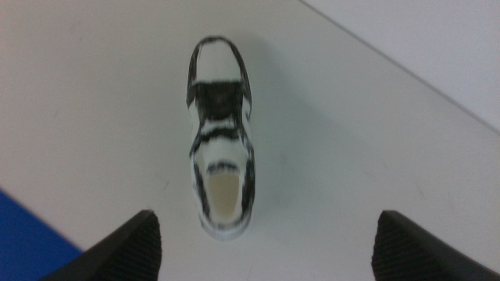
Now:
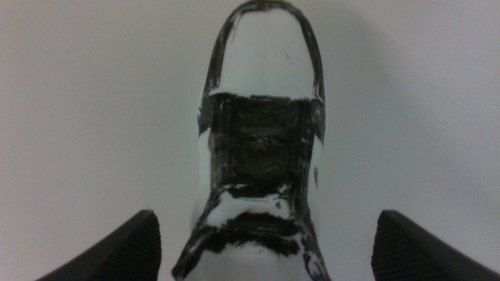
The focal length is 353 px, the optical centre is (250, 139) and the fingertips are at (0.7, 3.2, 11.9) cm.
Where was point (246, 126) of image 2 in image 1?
[211, 95]
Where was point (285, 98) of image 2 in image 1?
[227, 82]
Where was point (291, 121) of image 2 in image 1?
[231, 91]
